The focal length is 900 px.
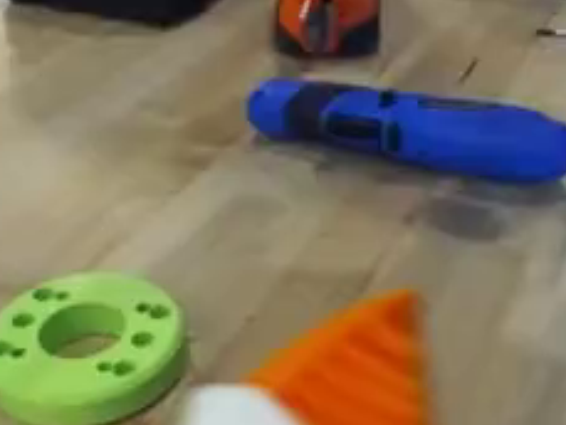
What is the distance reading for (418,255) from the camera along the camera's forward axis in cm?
48.6

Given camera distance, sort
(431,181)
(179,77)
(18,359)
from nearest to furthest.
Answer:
(18,359), (431,181), (179,77)

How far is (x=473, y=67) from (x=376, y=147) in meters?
0.176

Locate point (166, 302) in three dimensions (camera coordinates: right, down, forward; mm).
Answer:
(-53, 42, 425)

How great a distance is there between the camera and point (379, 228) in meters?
0.508

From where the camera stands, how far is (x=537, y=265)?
473 mm

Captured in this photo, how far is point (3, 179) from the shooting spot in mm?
567

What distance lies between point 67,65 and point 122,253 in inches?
10.05

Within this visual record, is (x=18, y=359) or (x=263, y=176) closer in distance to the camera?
(x=18, y=359)

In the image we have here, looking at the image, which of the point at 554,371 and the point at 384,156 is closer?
the point at 554,371

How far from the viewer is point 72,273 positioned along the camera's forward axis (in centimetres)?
48.4

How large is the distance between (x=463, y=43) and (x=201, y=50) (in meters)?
0.208

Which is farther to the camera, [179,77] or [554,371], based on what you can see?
[179,77]

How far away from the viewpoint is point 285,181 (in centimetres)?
55.5

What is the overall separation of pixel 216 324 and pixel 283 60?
31.1cm

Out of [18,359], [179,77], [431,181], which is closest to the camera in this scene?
[18,359]

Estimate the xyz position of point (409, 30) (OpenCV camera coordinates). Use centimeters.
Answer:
(10.5, -15.0, 75.2)

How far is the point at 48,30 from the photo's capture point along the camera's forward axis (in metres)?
0.762

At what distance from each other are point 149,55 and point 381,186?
0.255 metres

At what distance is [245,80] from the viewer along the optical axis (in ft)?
2.227

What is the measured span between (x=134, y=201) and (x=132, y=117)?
4.18 inches

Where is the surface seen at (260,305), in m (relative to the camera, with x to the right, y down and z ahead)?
(-0.011, 0.047, 0.456)

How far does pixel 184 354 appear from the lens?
1.364 feet
